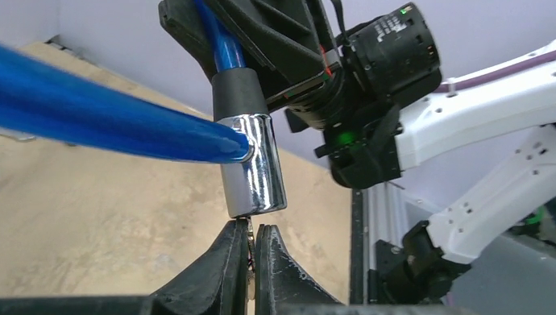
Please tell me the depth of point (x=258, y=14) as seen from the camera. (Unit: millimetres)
approx. 169 millimetres
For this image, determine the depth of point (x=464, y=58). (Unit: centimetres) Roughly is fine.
approx. 61 centimetres
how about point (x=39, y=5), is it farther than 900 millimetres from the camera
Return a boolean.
false
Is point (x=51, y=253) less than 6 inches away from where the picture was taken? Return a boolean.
false
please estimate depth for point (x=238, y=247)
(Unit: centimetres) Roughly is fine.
approx. 11 centimetres
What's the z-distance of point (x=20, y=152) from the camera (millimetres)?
approx. 488 millimetres
